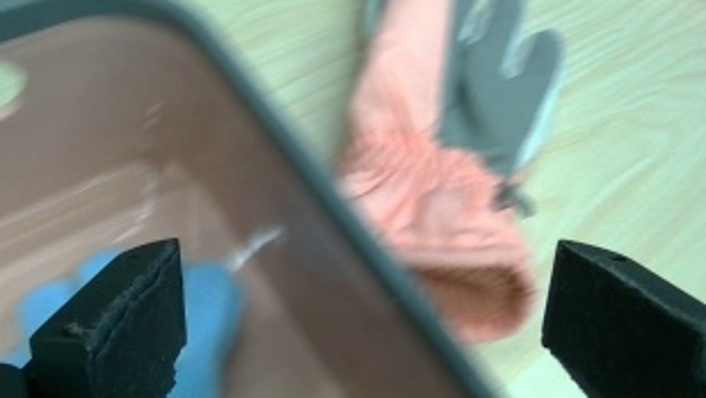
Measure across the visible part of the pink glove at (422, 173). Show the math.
Actual size: about 14.1 cm
Edges: (382, 27), (469, 339)
Size in the image = sqrt((469 - 382)^2 + (339 - 27)^2) = 324 px
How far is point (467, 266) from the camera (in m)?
0.17
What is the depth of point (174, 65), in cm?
17.4
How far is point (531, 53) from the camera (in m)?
0.27
